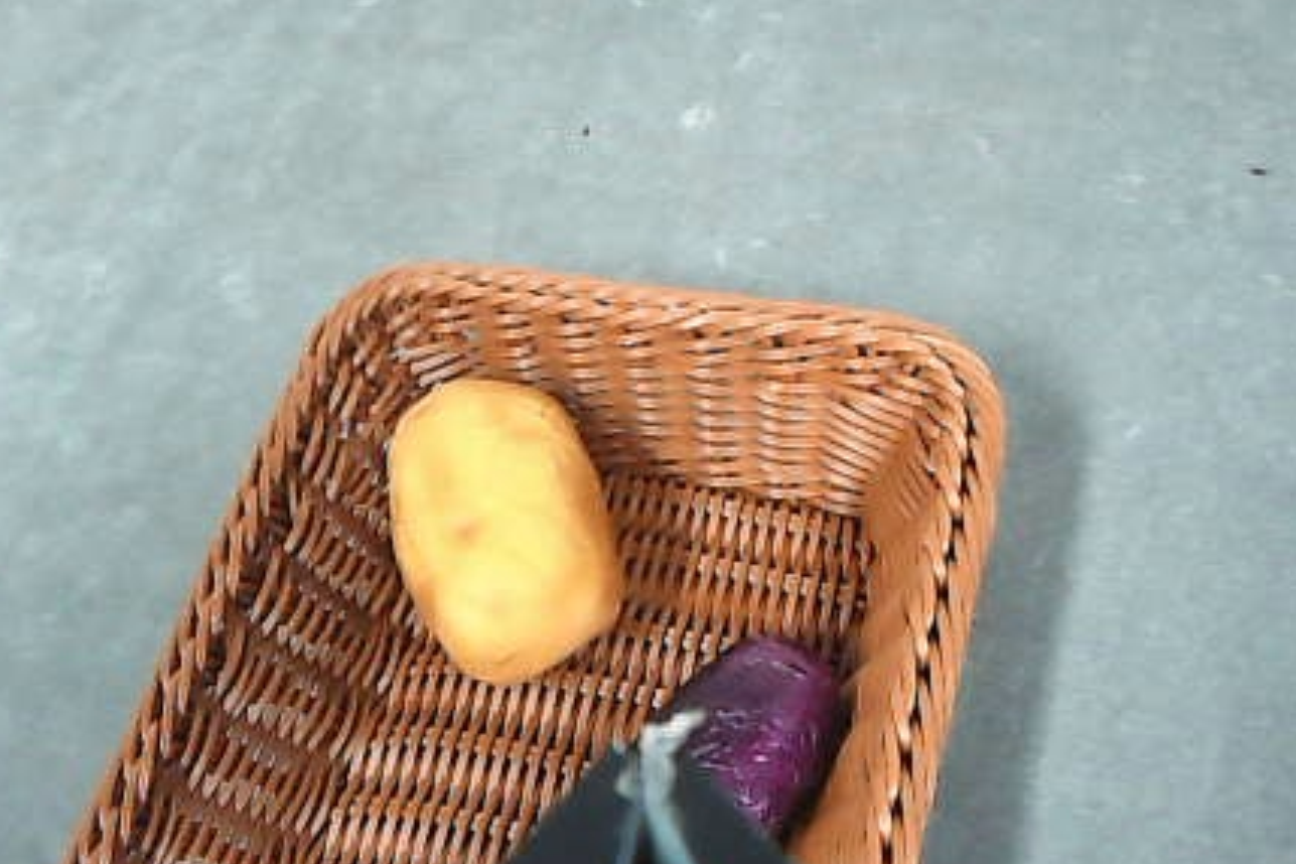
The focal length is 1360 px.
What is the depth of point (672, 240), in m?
0.459
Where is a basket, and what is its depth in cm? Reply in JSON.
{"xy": [249, 759], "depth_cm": 35.6}
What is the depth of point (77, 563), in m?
0.438
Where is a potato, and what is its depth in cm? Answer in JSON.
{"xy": [502, 527], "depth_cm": 33.9}
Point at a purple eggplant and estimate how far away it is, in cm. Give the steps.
Position in the image: (759, 726)
Edge pixels: (714, 665), (826, 776)
Size in pixels = sqrt((826 - 714)^2 + (776 - 665)^2) = 158 px
Real size ≈ 3.8 cm
Distance = focal length * real size / size in pixels = 1360 * 3.8 / 158 = 32.7 cm
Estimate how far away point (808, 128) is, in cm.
47.0
